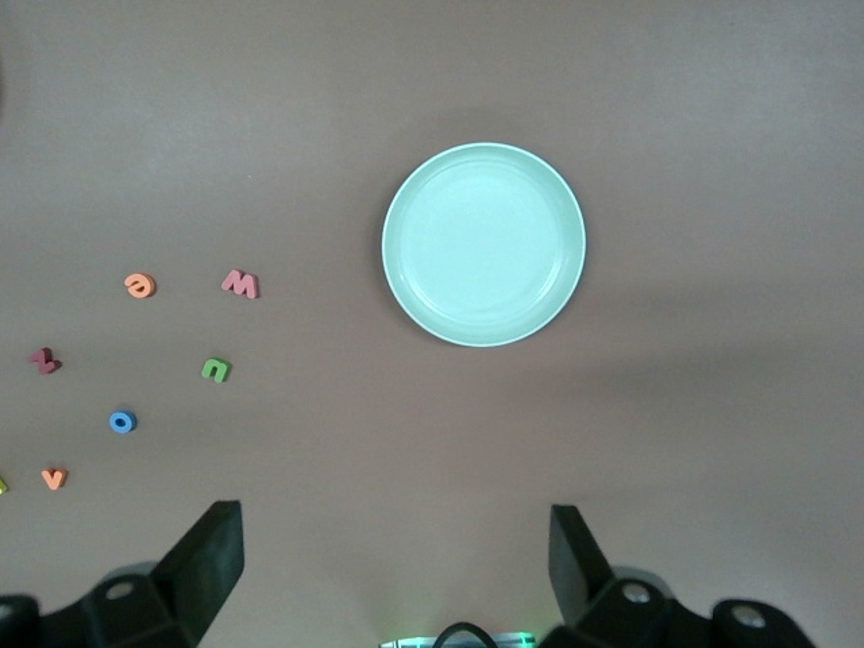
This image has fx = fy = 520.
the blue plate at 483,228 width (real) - 19.9 cm.
